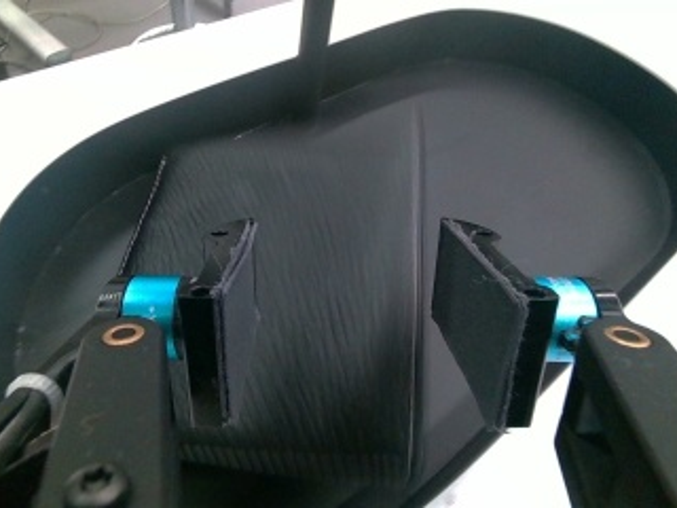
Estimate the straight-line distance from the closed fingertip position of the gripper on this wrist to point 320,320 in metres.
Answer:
0.032

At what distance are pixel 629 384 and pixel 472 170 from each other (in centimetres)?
16.1

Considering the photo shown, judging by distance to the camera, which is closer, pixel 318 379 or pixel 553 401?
pixel 318 379

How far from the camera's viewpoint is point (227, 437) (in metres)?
0.109

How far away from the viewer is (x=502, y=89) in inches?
9.90

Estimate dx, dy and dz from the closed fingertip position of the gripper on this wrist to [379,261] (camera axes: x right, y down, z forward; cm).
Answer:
(1.3, -0.5, 5.1)

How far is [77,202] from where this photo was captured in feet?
0.504

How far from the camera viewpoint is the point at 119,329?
68 millimetres

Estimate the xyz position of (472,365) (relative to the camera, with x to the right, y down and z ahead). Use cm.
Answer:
(2.7, 2.2, 9.4)

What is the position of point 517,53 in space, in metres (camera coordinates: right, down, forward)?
(0.095, -0.106, 0.250)

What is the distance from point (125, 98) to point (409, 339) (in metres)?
0.184

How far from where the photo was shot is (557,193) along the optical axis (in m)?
0.212

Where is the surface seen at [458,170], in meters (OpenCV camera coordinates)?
(0.054, -0.038, 0.212)

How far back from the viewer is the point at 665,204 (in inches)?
8.41

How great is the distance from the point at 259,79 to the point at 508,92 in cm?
14.1

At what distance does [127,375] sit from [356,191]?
0.441ft

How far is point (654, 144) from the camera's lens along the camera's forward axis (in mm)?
224

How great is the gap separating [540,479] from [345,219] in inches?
4.08

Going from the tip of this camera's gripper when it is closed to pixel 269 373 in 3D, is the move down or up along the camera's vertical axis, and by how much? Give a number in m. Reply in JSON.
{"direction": "down", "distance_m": 0.025}

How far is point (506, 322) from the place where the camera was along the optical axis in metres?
0.080

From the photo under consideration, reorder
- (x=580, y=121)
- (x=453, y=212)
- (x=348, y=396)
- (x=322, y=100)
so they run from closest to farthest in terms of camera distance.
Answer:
(x=348, y=396) < (x=453, y=212) < (x=322, y=100) < (x=580, y=121)

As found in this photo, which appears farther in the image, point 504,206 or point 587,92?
point 587,92

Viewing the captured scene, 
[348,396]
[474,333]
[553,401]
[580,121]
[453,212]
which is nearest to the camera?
[474,333]

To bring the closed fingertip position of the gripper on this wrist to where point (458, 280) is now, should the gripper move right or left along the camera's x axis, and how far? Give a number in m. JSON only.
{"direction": "right", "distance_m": 0.024}

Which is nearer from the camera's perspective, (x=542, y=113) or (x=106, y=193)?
(x=106, y=193)

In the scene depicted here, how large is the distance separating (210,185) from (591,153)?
0.599 feet

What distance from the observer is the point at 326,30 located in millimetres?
177
